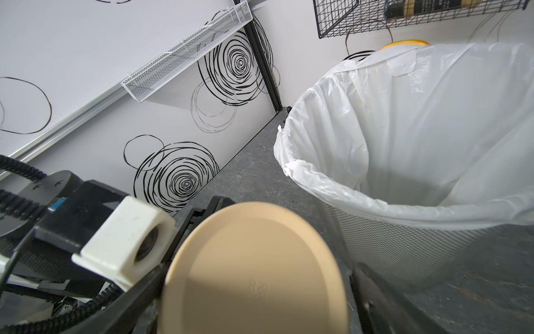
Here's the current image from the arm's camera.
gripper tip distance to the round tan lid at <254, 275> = 1.1 centimeters.
